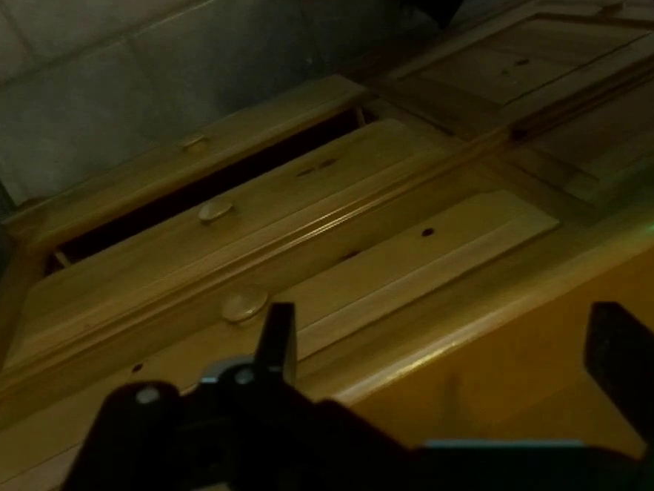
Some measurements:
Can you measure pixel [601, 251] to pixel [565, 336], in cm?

It's about 5.7 centimeters.

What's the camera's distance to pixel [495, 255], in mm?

It's roughly 430 millimeters from the lens.

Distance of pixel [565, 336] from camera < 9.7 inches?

No

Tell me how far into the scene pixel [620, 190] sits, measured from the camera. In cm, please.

It's roughly 44.2 centimeters from the lens.

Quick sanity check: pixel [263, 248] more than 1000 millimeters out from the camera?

No

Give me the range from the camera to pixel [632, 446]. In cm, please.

The depth is 40.8 centimeters.

